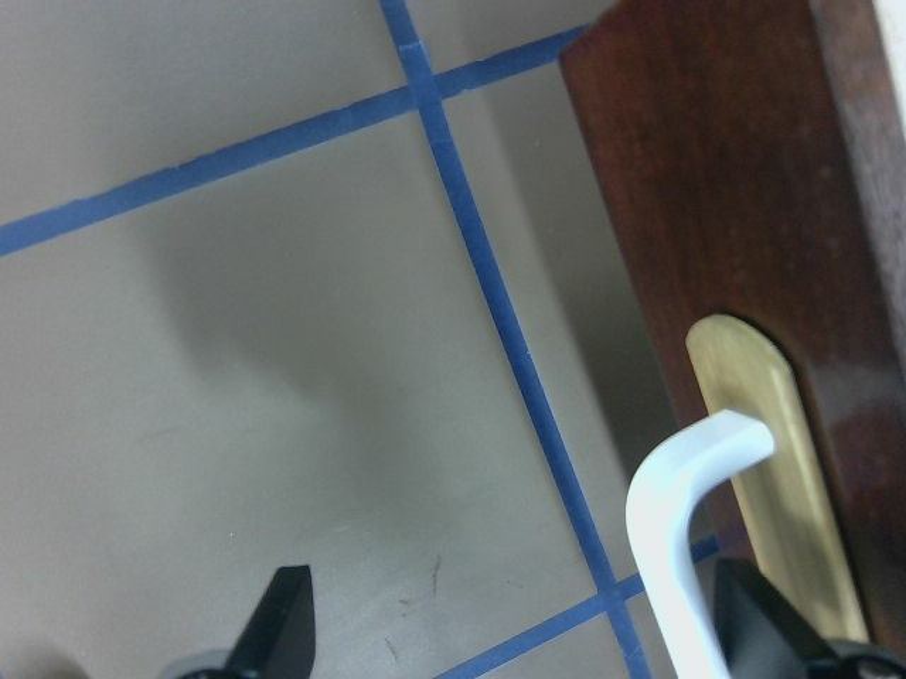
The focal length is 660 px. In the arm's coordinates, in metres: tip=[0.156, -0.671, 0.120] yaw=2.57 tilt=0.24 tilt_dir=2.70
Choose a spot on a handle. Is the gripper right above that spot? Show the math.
Handle: pixel (678, 546)
Spot straight below the gripper: (420, 455)
Offset right in the picture ≈ 0.025 m
Offset up in the picture ≈ 0.018 m (measured in the arm's xy plane; from this camera angle, the point appears below the landing spot)
Picture right, in the arm's axes = (cos(yaw), sin(yaw)) = (cos(2.57), sin(2.57)) = (-0.841, 0.541)
Picture up, in the arm's axes = (-sin(yaw), cos(yaw)) = (-0.541, -0.841)
Move = offset right * picture right + offset up * picture up = 0.025 * (-0.841, 0.541) + 0.018 * (-0.541, -0.841) = (-0.031, -0.002) m
Goal = tip + move = (0.156, -0.671) + (-0.031, -0.002) = (0.125, -0.673) m
Distance to move = sqrt((-0.031)^2 + (-0.002)^2) = 0.031 m
Lined up (within 0.02 m)? 0.031 >= 0.02, so no
